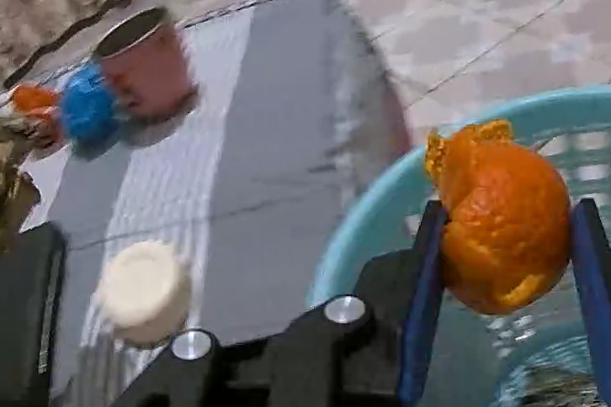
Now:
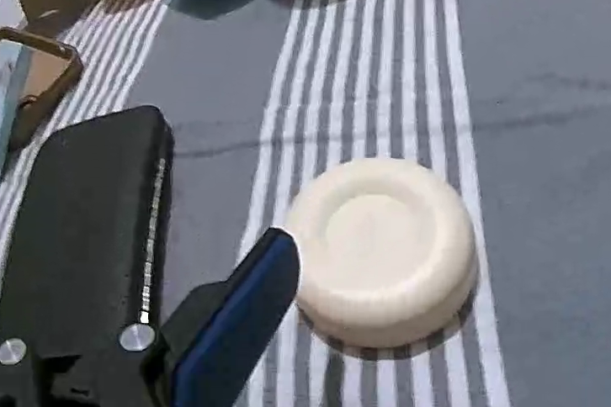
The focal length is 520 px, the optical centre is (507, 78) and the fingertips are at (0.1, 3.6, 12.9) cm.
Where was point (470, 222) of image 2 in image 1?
[186, 273]
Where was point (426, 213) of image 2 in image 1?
[160, 268]
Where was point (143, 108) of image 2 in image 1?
[48, 224]
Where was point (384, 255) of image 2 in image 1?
[140, 291]
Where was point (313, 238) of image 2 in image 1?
[113, 284]
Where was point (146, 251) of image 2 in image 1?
[46, 307]
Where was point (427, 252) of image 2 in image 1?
[160, 288]
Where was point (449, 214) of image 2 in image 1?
[171, 269]
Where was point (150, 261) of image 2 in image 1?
[49, 311]
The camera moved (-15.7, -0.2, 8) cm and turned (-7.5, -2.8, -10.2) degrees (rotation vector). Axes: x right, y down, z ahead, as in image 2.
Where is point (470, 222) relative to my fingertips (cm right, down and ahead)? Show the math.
Same point in image 1: (186, 273)
Lens distortion: too large to triangulate
Estimated depth ≈ 15.4 cm
Right of the camera = (x − centre x) × depth / focal length = (470 − 507) × 15.4 / 520 = -1.1 cm
Down from the camera = (y − centre y) × depth / focal length = (222 − 78) × 15.4 / 520 = 4.3 cm
From the fingertips = (right, down, depth) − fingertips = (-1.1, 4.3, 15.4) − (0.1, 3.6, 12.9) = (-1.2, 0.7, 2.5) cm
Between the fingers? no
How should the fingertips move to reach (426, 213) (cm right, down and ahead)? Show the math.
Same point in image 1: (160, 268)
Lens distortion: too large to triangulate
Estimated depth ≈ 14.9 cm
Right of the camera ≈ -2.4 cm
Down from the camera ≈ 4.0 cm
From the fingertips = (right, down, depth) − fingertips = (-2.4, 4.0, 14.9) − (0.1, 3.6, 12.9) = (-2.5, 0.4, 2.0) cm
Between the fingers? no
